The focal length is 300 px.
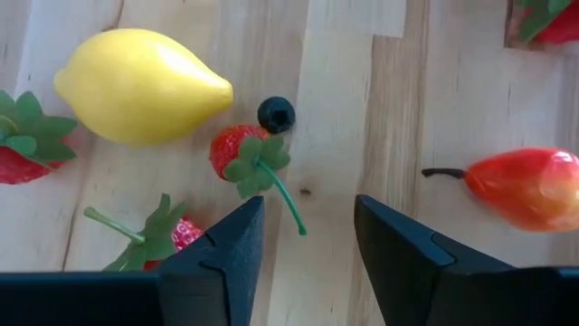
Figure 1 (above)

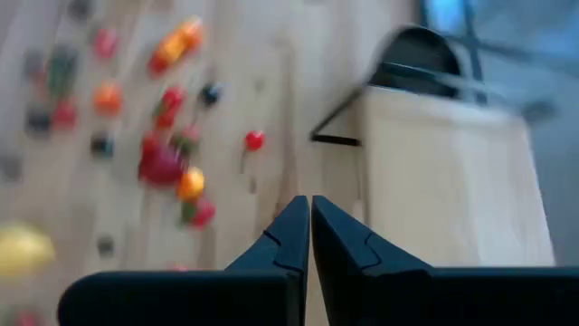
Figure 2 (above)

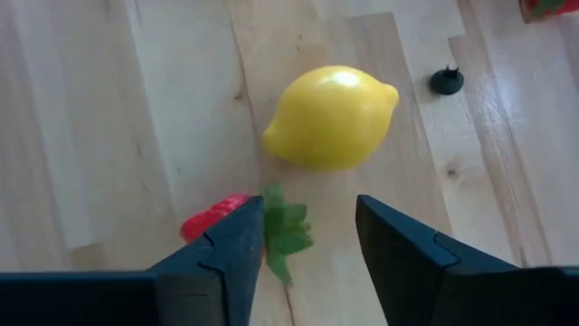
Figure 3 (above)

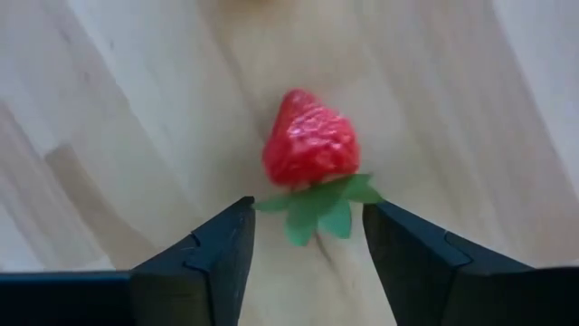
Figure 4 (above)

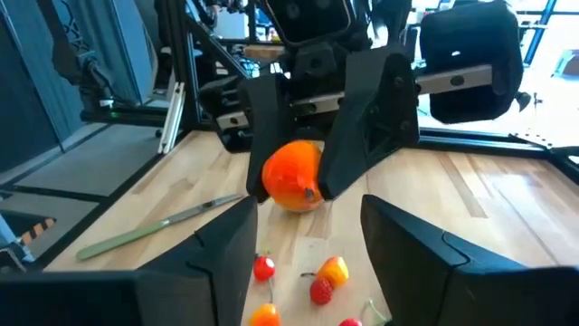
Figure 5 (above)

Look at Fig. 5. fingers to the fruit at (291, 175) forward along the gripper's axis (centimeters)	0.9
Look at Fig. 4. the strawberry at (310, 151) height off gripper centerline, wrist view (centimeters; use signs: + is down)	-2.5
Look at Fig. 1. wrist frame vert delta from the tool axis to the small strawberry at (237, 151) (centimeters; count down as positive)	-1.9
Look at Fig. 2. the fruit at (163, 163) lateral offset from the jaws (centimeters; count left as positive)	14.5
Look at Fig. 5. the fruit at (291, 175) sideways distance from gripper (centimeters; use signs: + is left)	0.9
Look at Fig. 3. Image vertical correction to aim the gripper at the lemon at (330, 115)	up
